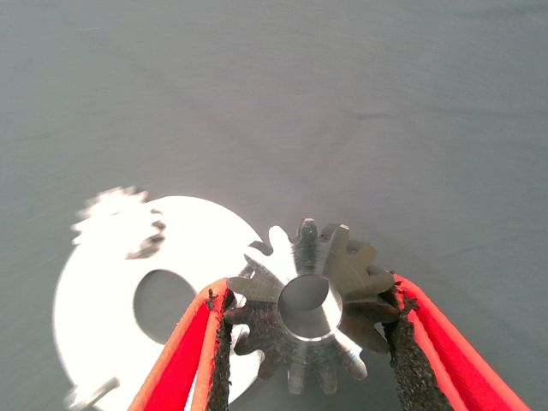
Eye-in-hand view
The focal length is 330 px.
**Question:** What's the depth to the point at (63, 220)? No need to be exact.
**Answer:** about 21 cm

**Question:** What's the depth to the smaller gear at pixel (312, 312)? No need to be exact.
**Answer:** about 9 cm

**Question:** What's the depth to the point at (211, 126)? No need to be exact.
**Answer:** about 22 cm

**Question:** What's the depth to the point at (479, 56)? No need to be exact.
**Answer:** about 21 cm

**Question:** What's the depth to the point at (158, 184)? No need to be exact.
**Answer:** about 21 cm

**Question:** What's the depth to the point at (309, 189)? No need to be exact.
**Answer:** about 21 cm

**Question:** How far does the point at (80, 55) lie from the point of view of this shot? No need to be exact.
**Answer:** about 22 cm

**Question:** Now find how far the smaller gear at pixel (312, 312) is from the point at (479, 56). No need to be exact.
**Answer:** about 22 cm

